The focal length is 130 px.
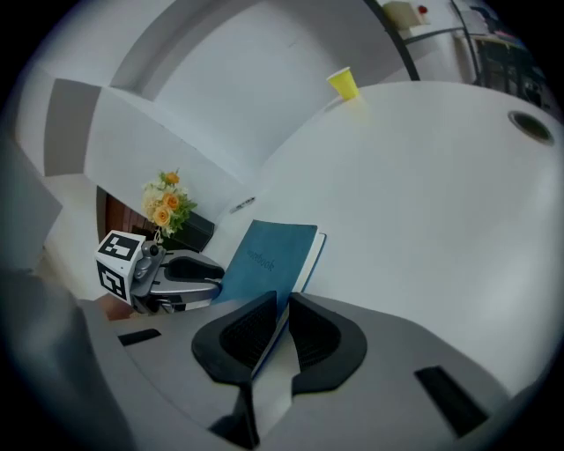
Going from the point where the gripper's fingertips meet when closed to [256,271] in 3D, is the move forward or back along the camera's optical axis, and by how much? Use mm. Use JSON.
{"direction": "forward", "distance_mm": 36}

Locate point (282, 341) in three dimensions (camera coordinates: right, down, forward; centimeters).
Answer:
(-0.1, 11.1, 10.3)

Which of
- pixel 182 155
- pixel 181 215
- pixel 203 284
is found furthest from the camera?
pixel 182 155

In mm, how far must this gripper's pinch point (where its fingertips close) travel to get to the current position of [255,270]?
45

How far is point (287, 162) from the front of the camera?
0.936ft

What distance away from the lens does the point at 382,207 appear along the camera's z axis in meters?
0.093

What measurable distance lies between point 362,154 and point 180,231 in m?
0.510

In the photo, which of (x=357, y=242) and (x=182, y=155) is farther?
(x=182, y=155)

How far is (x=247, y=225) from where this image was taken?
258 mm

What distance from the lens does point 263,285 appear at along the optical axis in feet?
0.423

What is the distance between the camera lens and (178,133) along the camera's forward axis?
1.038ft

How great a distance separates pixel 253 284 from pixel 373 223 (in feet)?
0.431

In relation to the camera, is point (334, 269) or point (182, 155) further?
point (182, 155)

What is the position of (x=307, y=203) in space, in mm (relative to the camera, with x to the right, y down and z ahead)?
(31, -29, 163)

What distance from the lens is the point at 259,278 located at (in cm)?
13.6

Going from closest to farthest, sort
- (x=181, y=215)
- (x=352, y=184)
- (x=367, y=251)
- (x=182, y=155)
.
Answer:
(x=367, y=251) < (x=352, y=184) < (x=181, y=215) < (x=182, y=155)

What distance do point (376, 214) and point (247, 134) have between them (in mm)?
569

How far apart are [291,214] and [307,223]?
0.115 ft

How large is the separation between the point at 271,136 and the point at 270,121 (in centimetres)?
5.9

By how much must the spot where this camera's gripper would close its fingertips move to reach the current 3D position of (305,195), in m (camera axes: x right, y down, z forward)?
(0.037, -0.093, 0.068)

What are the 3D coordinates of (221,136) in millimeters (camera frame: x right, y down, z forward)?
(-253, -365, 456)

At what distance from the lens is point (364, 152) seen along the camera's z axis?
0.444ft

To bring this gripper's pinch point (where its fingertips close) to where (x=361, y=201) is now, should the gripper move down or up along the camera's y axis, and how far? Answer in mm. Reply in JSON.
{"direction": "up", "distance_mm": 76}

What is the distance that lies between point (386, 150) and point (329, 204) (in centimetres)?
9.3

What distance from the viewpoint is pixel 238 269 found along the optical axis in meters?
0.160

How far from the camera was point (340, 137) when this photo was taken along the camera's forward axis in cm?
18.8

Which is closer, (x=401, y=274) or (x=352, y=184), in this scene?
(x=401, y=274)
